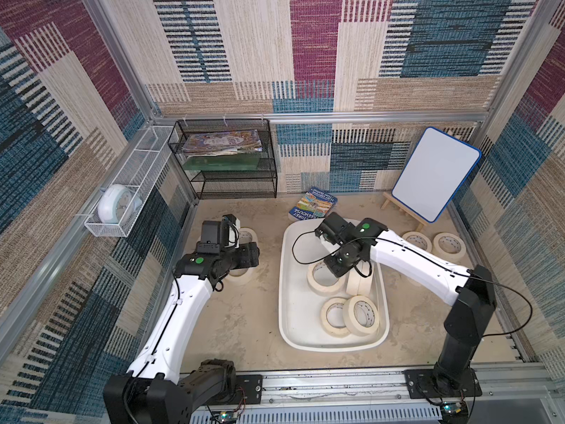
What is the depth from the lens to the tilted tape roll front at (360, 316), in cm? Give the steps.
Edges: (360, 295), (360, 336)
Actual span ≈ 12.1 cm
Apparent span = 336 - 295 = 41 px
Focal length ≈ 270 px
Distance = focal length × actual span / apparent span = 270 × 12.1 / 41 = 79.7 cm
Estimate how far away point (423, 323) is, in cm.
86.9
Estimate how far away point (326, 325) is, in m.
0.819
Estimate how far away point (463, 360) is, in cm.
57.5
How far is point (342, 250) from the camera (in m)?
0.658
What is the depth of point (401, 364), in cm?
79.7
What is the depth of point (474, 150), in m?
0.858
